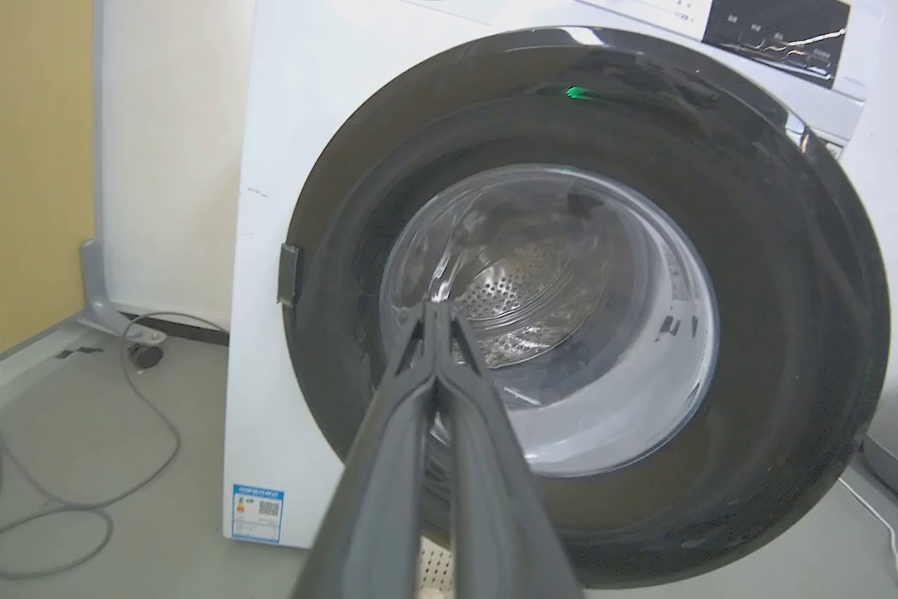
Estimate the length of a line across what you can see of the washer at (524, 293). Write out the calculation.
Actual size ≈ 54.2 cm
Edge pixels: (234, 293), (886, 293)
Size in pixels = 886 - 234 = 652 px
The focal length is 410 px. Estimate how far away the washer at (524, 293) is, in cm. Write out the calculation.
Distance = focal length * actual size / size in pixels = 410 * 54.2 / 652 = 34.1 cm
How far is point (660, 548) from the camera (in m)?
0.344
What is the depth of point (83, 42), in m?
0.743
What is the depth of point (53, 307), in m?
0.822
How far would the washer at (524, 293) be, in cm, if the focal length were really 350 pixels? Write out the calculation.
Distance = focal length * actual size / size in pixels = 350 * 54.2 / 652 = 29.1 cm
